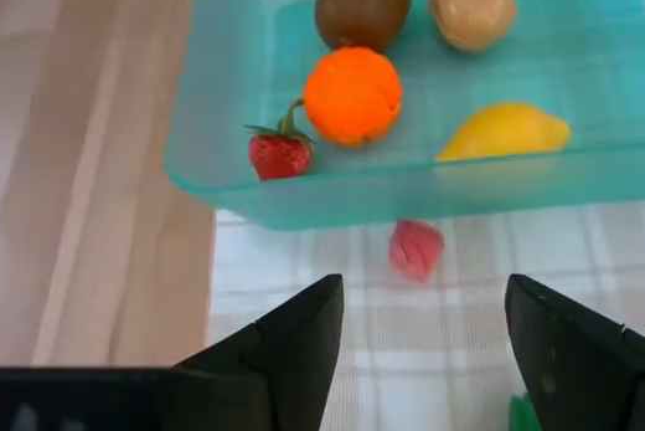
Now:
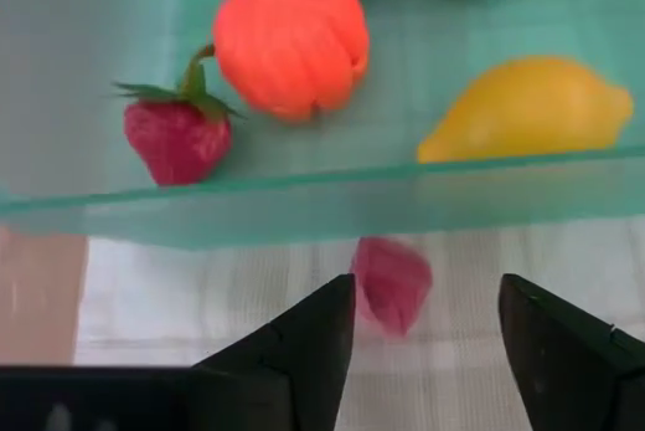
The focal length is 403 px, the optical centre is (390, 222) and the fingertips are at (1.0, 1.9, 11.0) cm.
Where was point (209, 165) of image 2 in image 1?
[299, 175]
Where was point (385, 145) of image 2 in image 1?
[412, 161]
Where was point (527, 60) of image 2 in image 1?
[503, 103]
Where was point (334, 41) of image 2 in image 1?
[378, 96]
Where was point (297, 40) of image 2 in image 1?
[354, 95]
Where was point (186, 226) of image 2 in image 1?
[281, 210]
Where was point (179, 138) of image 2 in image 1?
[283, 157]
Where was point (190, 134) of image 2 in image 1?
[289, 155]
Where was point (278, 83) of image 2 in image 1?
[342, 122]
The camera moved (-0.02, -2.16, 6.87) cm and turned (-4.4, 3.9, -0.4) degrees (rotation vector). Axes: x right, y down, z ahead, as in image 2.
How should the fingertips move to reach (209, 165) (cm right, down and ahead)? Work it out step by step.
Match in image 1: (299, 175)
Lens distortion: small
Without the rotation = (299, 175) rotated by (4.4, -3.9, 0.4) degrees = (269, 141)
Parallax in x = 269 - 209 = 60 px
Pixels from centre = 269 - 390 = -121 px
Depth = (focal length * move right - pixels from centre * move ahead) / parallax = (403 * (-0.02) - (-121) * 6.87) / 60 = (-8.06 - (-831.27)) / 60 = 823.21 / 60 = 13.7 cm
Right of the camera = (x - centre x) * depth / focal length = (209 - 390) * 13.7 / 403 = -6.2 cm
Down from the camera = (y - centre y) * depth / focal length = (165 - 222) * 13.7 / 403 = -1.9 cm
Offset = (right, down, depth) - fingertips = (-6.2, -1.9, 13.7) - (1.0, 1.9, 11.0) = (-7.2, -3.8, 2.7) cm
Between the fingers? no
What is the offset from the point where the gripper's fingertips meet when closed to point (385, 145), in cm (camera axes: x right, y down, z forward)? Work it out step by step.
Match in image 1: (412, 161)
Lens distortion: small
Without the rotation = (412, 161) rotated by (4.4, -3.9, 0.4) degrees = (385, 129)
Parallax in y = 129 - 145 = -16 px
Pixels from centre = 129 - 222 = -93 px
Depth = (focal length * move down - pixels from centre * move ahead) / parallax = (403 * (-2.16) - (-93) * 6.87) / (-16) = (-870.48 - (-638.91)) / (-16) = -231.57 / (-16) = 14.5 cm
Right of the camera = (x - centre x) * depth / focal length = (385 - 390) * 14.5 / 403 = -0.2 cm
Down from the camera = (y - centre y) * depth / focal length = (145 - 222) * 14.5 / 403 = -2.8 cm
Offset = (right, down, depth) - fingertips = (-0.2, -2.8, 14.5) - (1.0, 1.9, 11.0) = (-1.2, -4.7, 3.5) cm
Between the fingers? no
